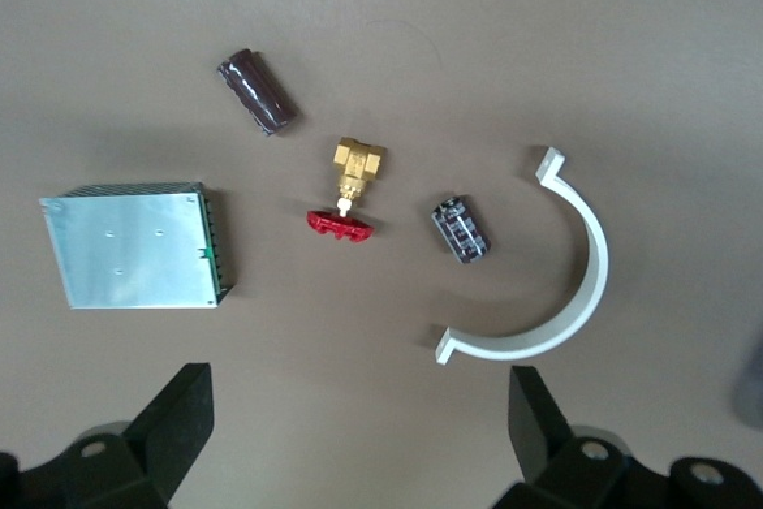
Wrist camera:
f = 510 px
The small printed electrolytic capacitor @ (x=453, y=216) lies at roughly 38.4 cm from the camera.
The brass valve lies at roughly 38.2 cm from the camera.
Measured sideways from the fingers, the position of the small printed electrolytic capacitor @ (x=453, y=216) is 5.7 cm right.
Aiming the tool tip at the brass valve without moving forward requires 1.6 cm left and 7.4 cm up.
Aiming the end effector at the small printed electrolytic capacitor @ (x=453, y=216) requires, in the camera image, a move up.
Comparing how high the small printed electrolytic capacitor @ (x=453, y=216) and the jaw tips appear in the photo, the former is higher.
